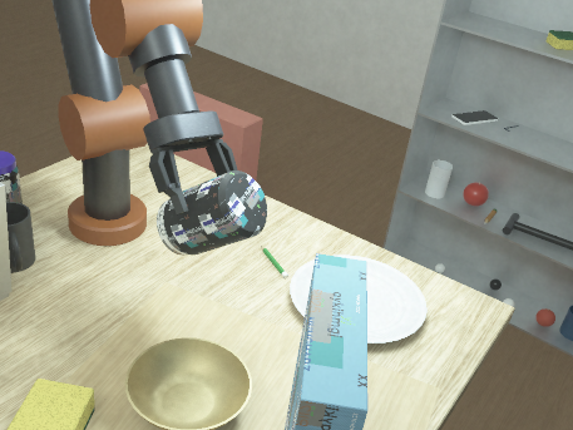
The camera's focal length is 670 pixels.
**Question:** Report the point-to-point distance between the spot at x=529, y=139 and the spot at x=19, y=326. In inches, please. A rough figure will do. Digits only.
**Answer:** 65

**Question:** distance camera the box at x=324, y=404
In inches, please. A rough figure will do. Digits only.
**Answer:** 20

**Question:** What's the distance from my viewpoint to the spot at x=529, y=139, in inches? A rough figure will do. Digits only.
**Answer:** 81

**Question:** Find the depth of the spot at x=136, y=212. In inches, please. A rough figure will do. Digits only.
**Answer:** 44

**Question:** Could you estimate how far the bowl at x=188, y=385 is from the camera, in inches? A rough figure will do. Digits only.
**Answer:** 33

